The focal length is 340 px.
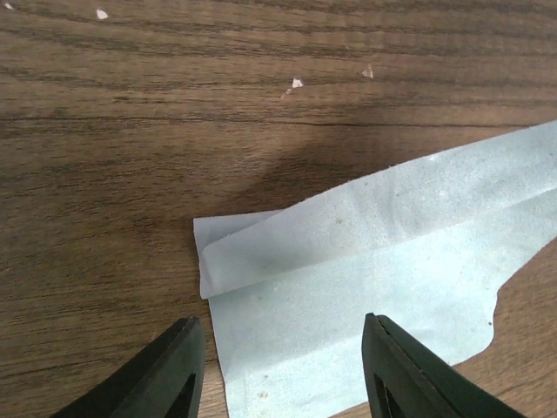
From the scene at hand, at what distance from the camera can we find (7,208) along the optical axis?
0.328 ft

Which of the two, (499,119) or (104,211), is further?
(499,119)

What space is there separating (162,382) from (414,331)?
123 mm

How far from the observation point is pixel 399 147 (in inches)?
5.84

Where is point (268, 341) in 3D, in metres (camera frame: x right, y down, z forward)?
(-0.005, 0.049, 0.129)

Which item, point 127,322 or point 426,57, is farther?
point 426,57

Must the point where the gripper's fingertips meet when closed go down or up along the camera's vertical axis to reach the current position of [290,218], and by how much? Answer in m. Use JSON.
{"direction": "up", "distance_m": 0.032}

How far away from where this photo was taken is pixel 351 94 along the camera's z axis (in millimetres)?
140

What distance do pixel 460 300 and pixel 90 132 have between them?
0.558 ft

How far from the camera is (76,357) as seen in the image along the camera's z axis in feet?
0.35

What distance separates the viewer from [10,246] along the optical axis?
10.0cm

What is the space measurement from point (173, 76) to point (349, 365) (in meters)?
0.13

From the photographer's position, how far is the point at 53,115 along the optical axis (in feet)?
0.34

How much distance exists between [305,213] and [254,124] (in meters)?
0.04

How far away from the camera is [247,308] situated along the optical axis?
0.13 meters

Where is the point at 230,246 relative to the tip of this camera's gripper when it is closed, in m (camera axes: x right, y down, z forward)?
(-0.019, -0.023, 0.027)

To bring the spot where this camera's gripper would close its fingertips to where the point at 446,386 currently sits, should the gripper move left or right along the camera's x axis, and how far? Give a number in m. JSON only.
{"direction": "right", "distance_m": 0.027}

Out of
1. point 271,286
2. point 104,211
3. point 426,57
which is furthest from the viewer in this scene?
point 426,57

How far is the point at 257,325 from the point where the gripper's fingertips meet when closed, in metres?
0.03

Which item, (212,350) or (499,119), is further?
(499,119)

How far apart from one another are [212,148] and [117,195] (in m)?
0.04

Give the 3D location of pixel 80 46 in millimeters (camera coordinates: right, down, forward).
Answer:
(-63, -52, 106)

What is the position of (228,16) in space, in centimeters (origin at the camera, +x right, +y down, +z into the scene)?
(-1.9, -7.0, 12.2)

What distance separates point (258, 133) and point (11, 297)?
0.308 ft

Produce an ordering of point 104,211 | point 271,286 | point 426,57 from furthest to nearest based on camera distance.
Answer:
point 426,57
point 271,286
point 104,211

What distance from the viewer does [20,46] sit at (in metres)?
0.10

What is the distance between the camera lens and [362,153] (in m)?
0.14
